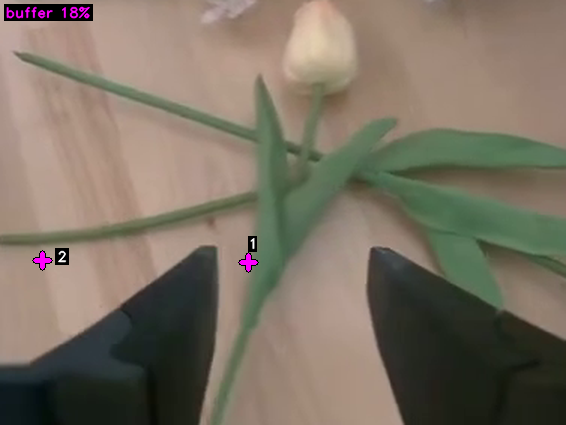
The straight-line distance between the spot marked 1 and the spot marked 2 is 9.0 cm.
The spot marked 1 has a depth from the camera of 21.2 cm.
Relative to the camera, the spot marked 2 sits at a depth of 20.7 cm.
